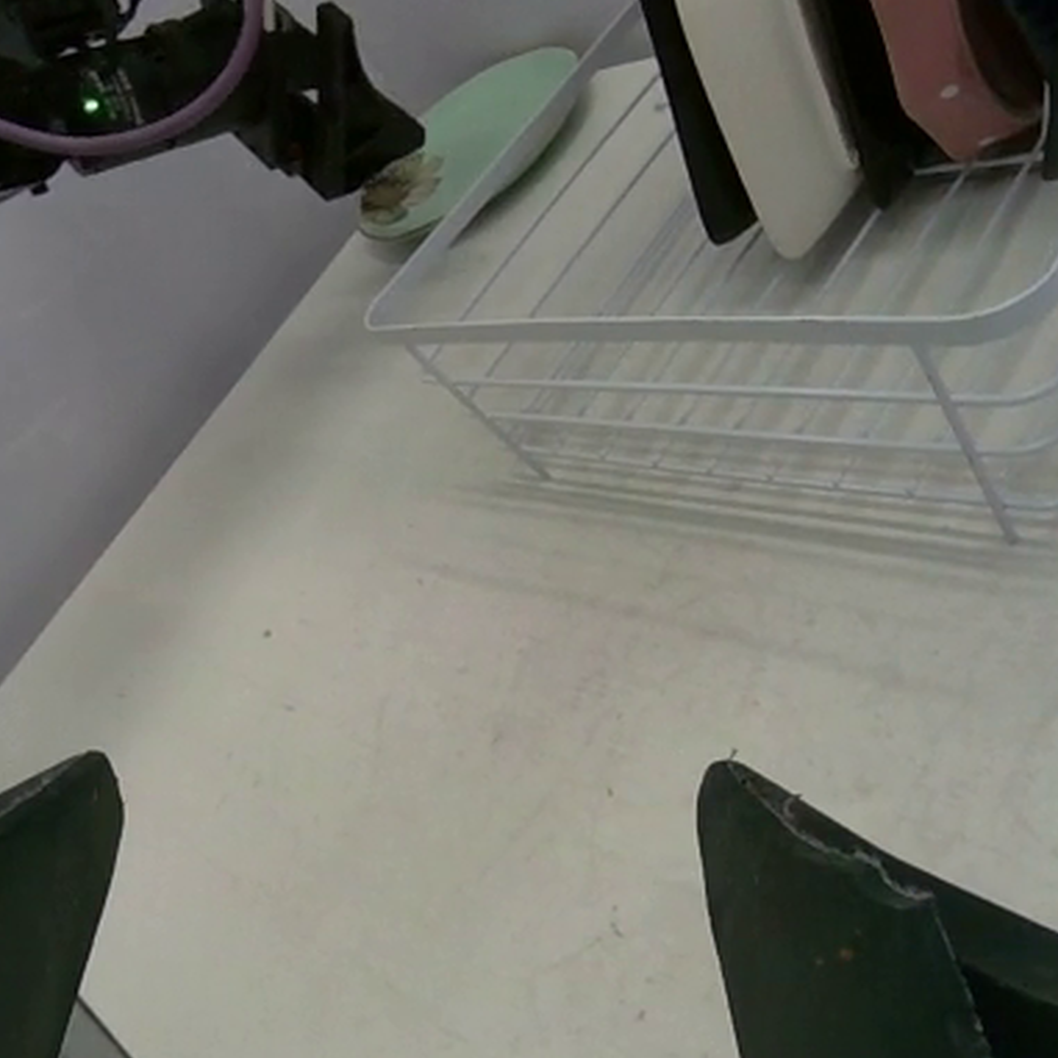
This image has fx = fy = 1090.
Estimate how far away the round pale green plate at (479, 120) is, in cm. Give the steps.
True size ≈ 18.9 cm
Edges: (373, 237), (538, 50)
Size in pixels = sqrt((538 - 373)^2 + (237 - 50)^2) = 249 px
Distance from the camera = focal length * true size / size in pixels = 1090 * 18.9 / 249 = 82.7 cm
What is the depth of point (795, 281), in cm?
52.8
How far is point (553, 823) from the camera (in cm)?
42.7
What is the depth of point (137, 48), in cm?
54.7
